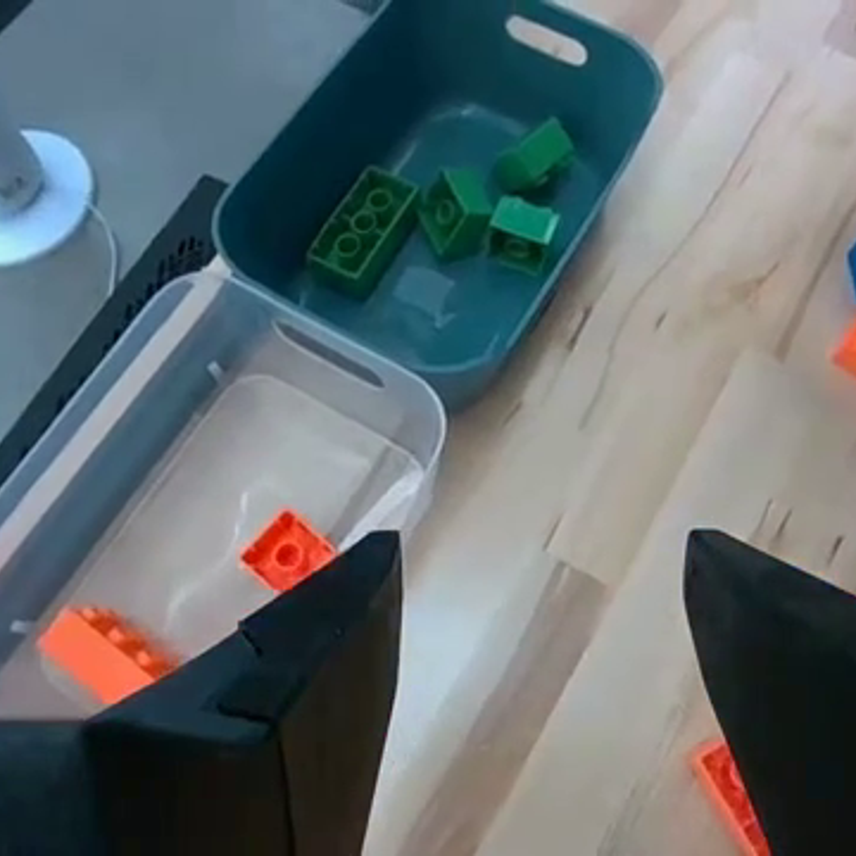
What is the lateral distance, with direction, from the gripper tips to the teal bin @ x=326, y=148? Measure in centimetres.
8.4cm to the left
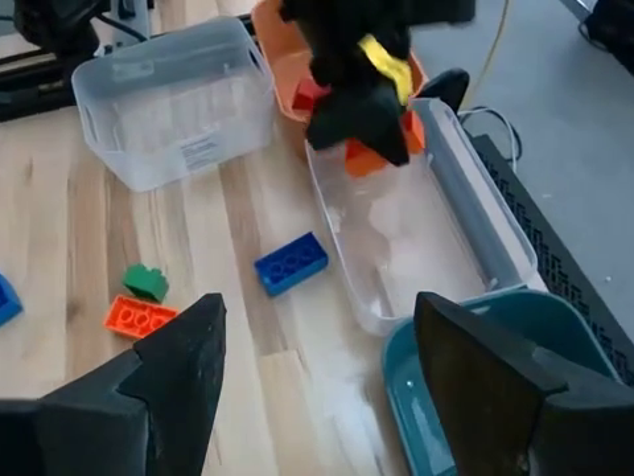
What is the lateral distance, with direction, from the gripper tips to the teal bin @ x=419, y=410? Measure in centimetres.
10.7cm to the right
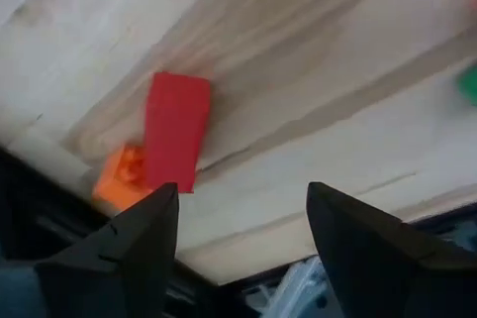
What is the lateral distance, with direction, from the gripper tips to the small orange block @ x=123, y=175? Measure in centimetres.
6.3cm to the left
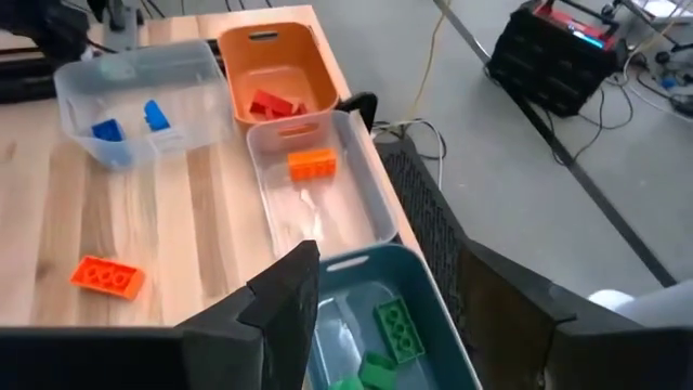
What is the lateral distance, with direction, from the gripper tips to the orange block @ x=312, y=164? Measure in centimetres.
6.3cm to the left
